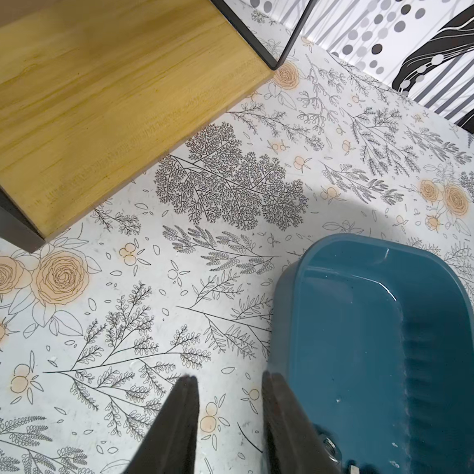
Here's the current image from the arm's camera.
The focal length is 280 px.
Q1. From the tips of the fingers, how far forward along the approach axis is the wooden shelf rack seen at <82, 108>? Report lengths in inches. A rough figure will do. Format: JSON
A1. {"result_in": 8}

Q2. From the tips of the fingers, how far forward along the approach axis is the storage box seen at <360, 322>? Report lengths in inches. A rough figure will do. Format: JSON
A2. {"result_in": 5}

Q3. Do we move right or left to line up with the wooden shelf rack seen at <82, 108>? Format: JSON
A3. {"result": "left"}

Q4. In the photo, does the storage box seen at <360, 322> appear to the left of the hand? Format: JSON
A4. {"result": false}

